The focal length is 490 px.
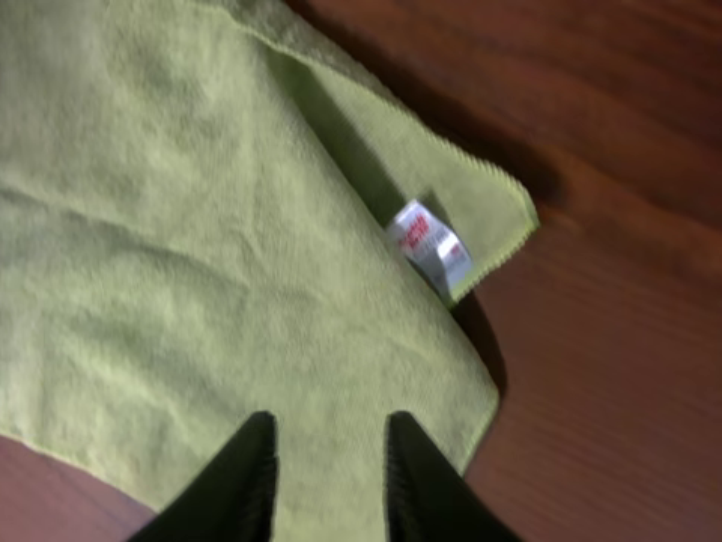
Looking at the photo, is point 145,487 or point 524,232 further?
point 145,487

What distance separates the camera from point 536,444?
0.22 meters

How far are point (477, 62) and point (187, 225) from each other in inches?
5.85

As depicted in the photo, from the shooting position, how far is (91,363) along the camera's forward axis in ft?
0.85

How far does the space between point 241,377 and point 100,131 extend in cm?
14.2

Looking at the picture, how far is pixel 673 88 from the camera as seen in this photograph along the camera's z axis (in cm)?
18.3

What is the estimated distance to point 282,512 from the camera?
9.93 inches

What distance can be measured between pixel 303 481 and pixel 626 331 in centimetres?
16.4

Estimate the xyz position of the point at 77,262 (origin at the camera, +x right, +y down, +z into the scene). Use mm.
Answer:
(-152, -4, 251)

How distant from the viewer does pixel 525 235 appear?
0.651ft

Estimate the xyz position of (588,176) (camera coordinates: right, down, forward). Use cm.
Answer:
(8.8, -3.6, 19.4)

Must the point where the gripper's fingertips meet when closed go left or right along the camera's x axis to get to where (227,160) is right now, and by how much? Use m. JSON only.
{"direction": "left", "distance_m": 0.055}

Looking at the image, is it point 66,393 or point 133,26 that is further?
point 66,393

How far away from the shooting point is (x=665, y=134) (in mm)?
186

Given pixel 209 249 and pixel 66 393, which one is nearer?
pixel 209 249

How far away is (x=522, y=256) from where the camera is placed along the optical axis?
0.671 feet

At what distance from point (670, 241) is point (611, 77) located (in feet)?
0.22

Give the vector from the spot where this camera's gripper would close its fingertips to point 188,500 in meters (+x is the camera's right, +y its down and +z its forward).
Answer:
(-0.015, -0.006, -0.036)

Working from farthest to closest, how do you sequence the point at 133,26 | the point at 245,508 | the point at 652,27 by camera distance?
the point at 133,26, the point at 652,27, the point at 245,508

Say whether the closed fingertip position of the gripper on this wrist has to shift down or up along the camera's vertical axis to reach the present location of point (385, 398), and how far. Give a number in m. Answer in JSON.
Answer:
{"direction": "down", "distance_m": 0.024}

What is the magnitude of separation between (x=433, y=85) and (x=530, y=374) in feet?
0.42

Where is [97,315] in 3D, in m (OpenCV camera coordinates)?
(-0.143, 0.024, 0.254)

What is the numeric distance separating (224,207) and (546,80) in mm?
147

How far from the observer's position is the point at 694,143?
0.18m

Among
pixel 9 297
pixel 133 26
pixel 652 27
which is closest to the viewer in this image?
pixel 652 27

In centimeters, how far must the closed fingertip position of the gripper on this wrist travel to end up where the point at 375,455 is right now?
15.0

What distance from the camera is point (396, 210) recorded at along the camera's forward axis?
21.1 cm
